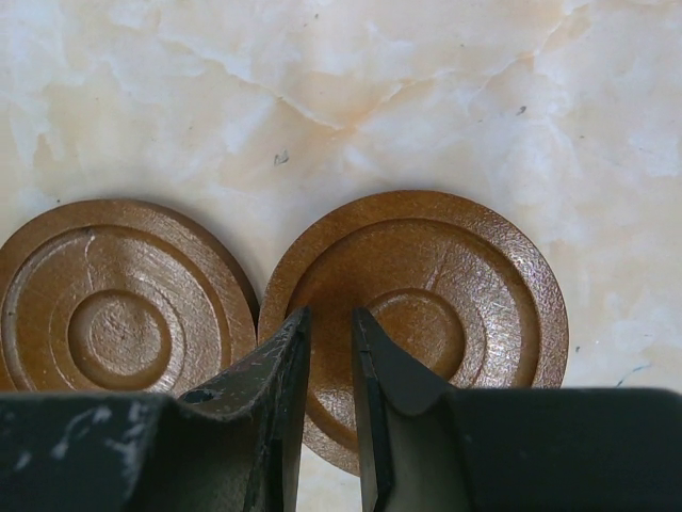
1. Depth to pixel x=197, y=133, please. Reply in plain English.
The range from the camera to pixel x=197, y=133 is 6.0 inches.
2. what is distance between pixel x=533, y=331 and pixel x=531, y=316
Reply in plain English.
The distance of pixel x=533, y=331 from pixel x=531, y=316 is about 0.2 inches.
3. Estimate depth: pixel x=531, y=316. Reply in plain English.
Pixel x=531, y=316 sits 6.0 inches from the camera.
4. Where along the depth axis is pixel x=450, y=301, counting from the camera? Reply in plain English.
Measured from the camera, pixel x=450, y=301 is 6.0 inches away.
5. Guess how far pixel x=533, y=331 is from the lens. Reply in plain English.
The camera is separated from pixel x=533, y=331 by 6.0 inches.
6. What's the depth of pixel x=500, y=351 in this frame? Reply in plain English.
Seen from the camera, pixel x=500, y=351 lies at a depth of 6.1 inches.
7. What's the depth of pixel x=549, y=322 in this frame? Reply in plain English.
The depth of pixel x=549, y=322 is 5.9 inches.
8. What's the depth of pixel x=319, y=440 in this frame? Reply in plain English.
Seen from the camera, pixel x=319, y=440 lies at a depth of 6.4 inches.
